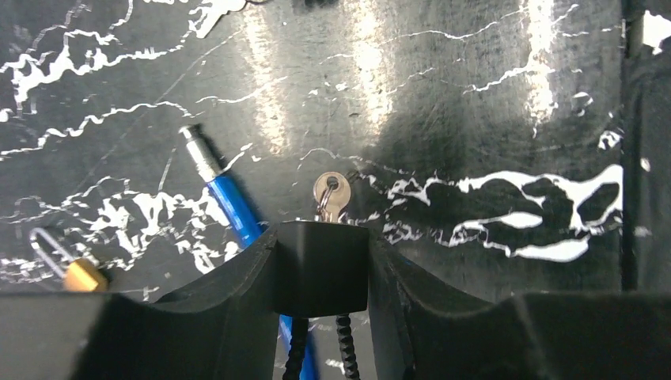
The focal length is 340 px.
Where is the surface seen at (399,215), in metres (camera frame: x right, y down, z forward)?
(0.033, 0.011, 0.161)

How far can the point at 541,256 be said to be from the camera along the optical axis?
14.5cm

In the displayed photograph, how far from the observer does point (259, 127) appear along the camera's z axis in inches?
6.81

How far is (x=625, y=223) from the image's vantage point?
5.25 inches

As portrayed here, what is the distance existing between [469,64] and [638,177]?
76mm

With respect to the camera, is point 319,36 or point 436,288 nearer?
point 436,288

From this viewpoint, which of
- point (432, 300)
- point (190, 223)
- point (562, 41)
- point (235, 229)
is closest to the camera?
point (432, 300)

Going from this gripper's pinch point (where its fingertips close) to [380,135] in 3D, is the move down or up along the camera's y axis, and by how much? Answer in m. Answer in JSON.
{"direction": "up", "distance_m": 0.043}

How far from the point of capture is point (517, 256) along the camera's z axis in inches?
5.85

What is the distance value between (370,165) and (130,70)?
0.146 metres

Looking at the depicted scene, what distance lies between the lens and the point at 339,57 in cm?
15.1

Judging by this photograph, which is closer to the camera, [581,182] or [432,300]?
[432,300]

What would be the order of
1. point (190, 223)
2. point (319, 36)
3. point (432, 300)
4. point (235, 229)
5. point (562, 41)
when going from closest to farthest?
point (432, 300)
point (562, 41)
point (319, 36)
point (235, 229)
point (190, 223)

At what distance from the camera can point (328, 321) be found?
19.2 centimetres

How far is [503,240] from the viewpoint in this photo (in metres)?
0.149

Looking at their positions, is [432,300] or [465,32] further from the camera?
[465,32]

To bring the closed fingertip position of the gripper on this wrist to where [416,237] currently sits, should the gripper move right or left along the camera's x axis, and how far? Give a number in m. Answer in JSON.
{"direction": "right", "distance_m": 0.044}

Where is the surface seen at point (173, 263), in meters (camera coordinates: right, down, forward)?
(-0.100, 0.045, 0.220)

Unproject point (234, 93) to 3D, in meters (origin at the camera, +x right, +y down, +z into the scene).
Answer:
(-0.048, -0.051, 0.172)

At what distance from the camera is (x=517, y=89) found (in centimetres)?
13.2

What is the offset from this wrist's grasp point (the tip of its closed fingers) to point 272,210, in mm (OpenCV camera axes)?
(-28, -9, 34)

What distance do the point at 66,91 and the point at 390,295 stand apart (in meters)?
0.237

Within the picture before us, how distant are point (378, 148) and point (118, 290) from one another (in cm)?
21.8

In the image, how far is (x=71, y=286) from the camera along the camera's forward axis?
0.249 metres

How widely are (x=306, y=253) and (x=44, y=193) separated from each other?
240 mm

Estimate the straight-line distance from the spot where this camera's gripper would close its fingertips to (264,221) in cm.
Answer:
5.0

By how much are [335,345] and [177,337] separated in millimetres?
163
